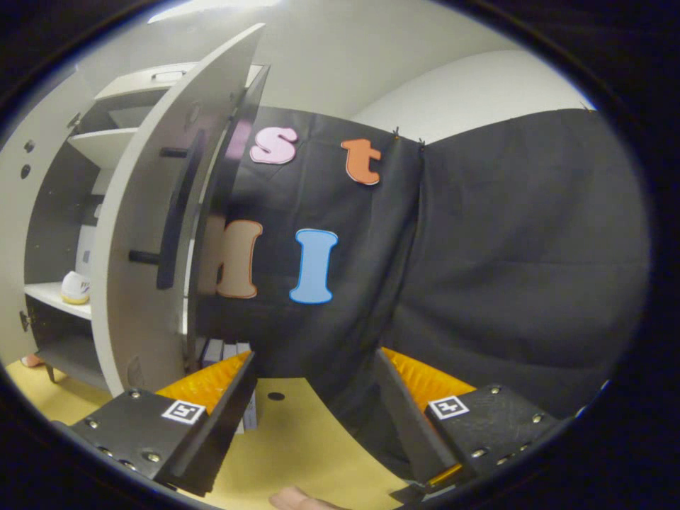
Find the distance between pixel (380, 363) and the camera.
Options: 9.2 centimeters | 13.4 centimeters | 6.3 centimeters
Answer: 13.4 centimeters
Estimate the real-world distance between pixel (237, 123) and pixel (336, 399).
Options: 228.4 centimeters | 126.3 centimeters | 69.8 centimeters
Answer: 126.3 centimeters
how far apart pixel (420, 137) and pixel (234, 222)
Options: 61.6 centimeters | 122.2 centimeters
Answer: 122.2 centimeters
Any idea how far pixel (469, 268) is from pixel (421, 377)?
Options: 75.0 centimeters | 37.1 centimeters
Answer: 75.0 centimeters
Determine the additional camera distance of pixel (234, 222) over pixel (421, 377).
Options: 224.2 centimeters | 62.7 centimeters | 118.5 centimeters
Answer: 62.7 centimeters
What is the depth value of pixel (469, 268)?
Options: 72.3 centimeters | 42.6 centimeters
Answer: 72.3 centimeters
